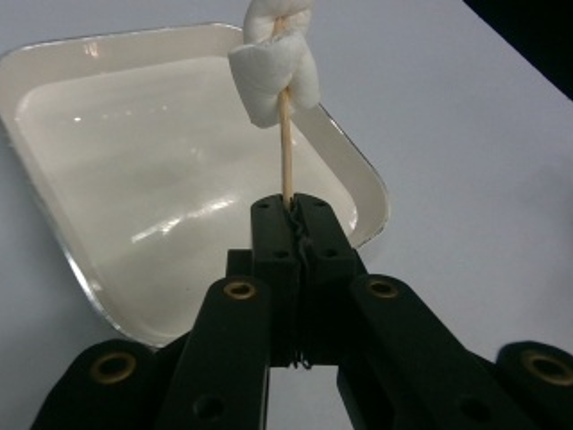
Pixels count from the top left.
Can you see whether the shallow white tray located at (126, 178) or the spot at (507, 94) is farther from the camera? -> Seen from the camera, of the shallow white tray located at (126, 178) and the spot at (507, 94) the further one is the spot at (507, 94).
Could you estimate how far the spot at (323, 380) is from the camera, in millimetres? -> Relative to the camera, the spot at (323, 380) sits at a depth of 160 mm.
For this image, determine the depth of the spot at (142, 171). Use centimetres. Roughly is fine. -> The spot at (142, 171) lies at roughly 17 cm from the camera.
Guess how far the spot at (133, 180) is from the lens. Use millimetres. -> The distance between the lens and the spot at (133, 180) is 169 mm.
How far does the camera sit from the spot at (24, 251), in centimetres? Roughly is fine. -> The distance between the lens and the spot at (24, 251) is 14 cm.
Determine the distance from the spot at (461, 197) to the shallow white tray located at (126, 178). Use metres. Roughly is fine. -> The actual distance between the spot at (461, 197) and the shallow white tray located at (126, 178) is close to 0.21 m.
